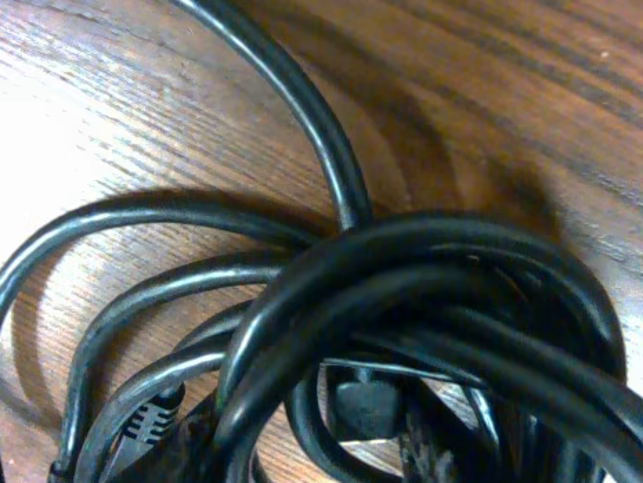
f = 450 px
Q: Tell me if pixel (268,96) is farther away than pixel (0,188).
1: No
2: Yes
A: 1
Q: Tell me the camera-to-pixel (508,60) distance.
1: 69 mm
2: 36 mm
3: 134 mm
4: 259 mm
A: 1
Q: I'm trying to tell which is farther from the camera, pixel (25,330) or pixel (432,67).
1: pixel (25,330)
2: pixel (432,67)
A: 1
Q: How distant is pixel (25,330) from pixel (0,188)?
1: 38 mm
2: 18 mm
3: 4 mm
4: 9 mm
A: 1
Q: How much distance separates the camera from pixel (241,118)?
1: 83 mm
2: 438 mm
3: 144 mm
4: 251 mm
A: 1
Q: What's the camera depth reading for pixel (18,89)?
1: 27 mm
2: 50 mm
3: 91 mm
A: 3
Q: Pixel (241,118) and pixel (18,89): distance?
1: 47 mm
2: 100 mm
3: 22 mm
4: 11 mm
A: 1
